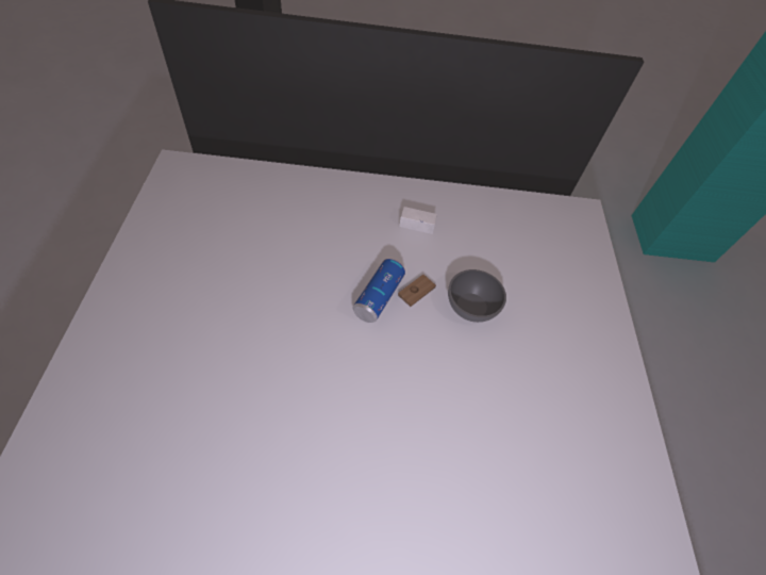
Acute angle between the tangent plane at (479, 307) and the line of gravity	90 degrees
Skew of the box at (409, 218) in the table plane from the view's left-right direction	13 degrees
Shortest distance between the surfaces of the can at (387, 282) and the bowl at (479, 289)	4 inches
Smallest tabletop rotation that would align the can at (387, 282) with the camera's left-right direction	63 degrees
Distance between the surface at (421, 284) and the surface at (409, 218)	7 inches
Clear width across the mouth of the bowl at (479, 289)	4 inches
